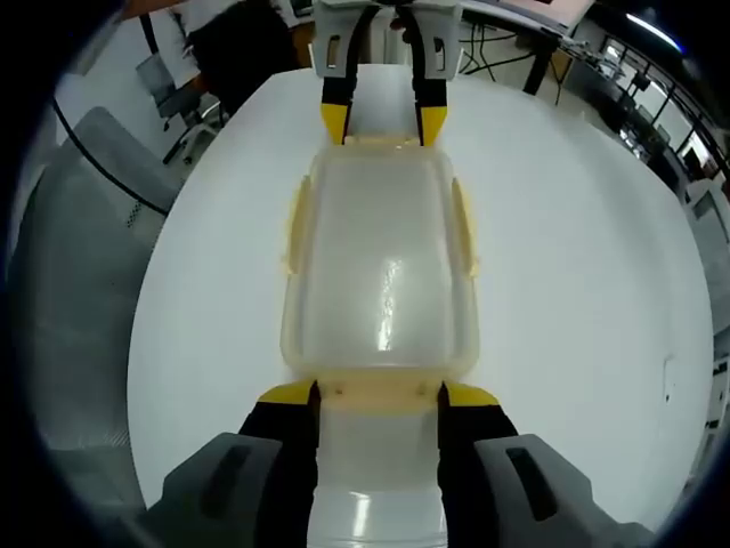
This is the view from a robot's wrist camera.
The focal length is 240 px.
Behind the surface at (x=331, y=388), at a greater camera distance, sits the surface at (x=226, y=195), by 2.3 in.
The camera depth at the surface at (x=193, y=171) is 7.5 in.
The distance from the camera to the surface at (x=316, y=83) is 9.7 in.
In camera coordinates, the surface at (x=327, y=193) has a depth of 6.5 in.
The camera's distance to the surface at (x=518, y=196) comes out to 6.8 in.
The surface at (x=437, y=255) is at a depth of 5.9 in.
